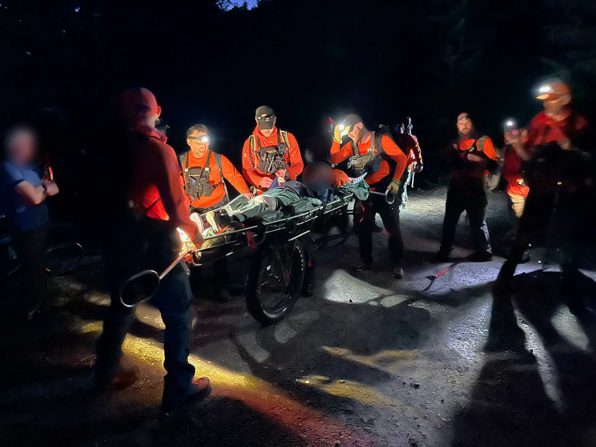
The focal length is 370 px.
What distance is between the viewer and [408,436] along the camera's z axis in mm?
2582

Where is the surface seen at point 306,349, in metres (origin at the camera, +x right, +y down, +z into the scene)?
(0.08, 1.25, 3.64)

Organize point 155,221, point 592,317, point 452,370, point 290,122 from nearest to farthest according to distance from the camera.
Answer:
point 155,221 → point 452,370 → point 592,317 → point 290,122

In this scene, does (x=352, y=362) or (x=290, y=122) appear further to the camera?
(x=290, y=122)

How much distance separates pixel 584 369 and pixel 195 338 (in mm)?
3669

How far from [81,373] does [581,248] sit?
542 centimetres

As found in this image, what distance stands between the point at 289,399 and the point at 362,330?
132 cm

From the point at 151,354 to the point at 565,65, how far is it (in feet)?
43.0

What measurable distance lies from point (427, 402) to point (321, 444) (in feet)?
3.10

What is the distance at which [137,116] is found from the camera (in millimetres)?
2514

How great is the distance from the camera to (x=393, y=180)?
17.1 ft

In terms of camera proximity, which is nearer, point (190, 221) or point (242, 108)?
point (190, 221)

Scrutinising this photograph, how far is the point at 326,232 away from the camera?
7.59 metres

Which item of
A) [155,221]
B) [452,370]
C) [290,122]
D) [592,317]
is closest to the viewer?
[155,221]

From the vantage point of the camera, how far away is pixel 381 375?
3.21 metres

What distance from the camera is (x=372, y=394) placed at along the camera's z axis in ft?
9.77

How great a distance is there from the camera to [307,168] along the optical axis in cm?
438

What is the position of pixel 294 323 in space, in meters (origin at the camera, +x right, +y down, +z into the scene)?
(-0.04, 1.13, 4.14)

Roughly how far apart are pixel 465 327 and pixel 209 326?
2.80 meters

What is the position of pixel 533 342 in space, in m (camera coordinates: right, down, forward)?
(2.35, 1.19, 3.64)

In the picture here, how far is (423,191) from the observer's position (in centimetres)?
1222

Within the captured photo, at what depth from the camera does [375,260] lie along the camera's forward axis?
6.04m

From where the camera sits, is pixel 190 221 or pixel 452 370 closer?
pixel 190 221
